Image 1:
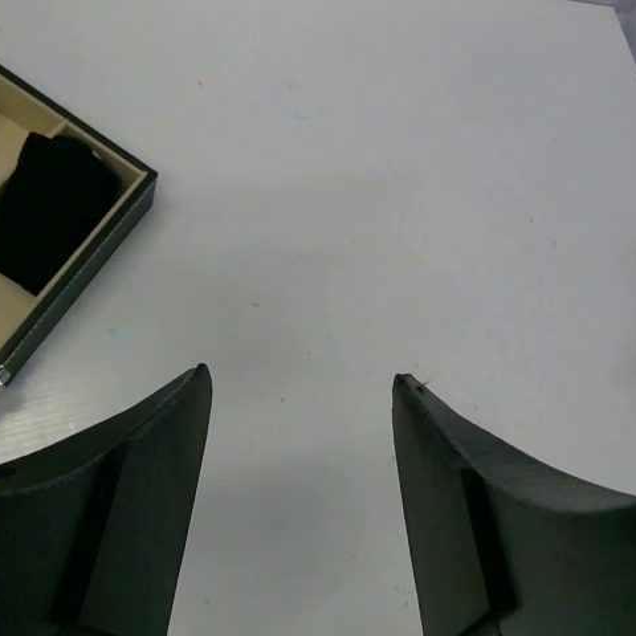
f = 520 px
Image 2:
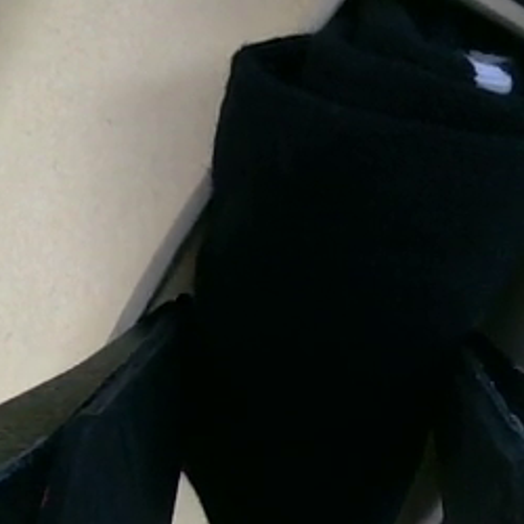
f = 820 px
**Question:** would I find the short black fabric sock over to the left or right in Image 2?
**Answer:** right

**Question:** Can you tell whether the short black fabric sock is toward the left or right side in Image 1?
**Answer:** left

